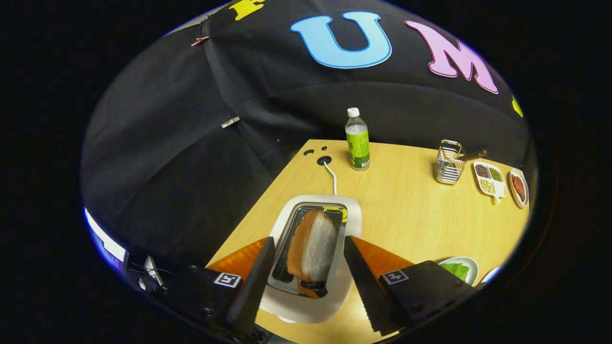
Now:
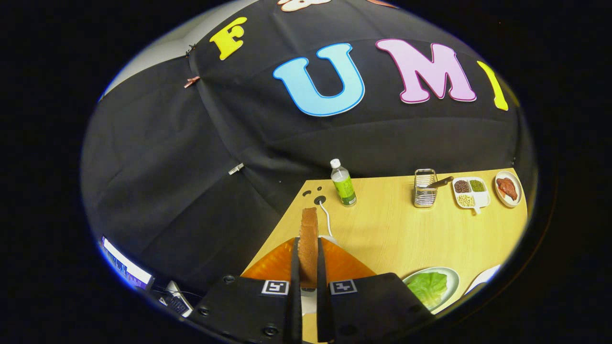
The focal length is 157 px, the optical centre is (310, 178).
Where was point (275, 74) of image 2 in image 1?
[293, 28]
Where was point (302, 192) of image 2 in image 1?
[303, 151]
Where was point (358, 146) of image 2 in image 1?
[376, 106]
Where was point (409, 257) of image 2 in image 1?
[433, 240]
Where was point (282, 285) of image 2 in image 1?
on the gripper
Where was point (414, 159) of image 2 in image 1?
[433, 135]
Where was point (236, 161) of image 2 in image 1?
[232, 114]
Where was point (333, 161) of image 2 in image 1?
[350, 109]
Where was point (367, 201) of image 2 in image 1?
[382, 168]
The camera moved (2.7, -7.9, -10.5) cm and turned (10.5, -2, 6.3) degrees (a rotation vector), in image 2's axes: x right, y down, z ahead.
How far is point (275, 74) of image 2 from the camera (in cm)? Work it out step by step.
Match in image 1: (293, 28)
Lens distortion: too large to triangulate
Depth: about 50.3 cm
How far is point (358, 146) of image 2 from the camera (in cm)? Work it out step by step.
Match in image 1: (376, 106)
Lens distortion: too large to triangulate
Depth: about 61.6 cm
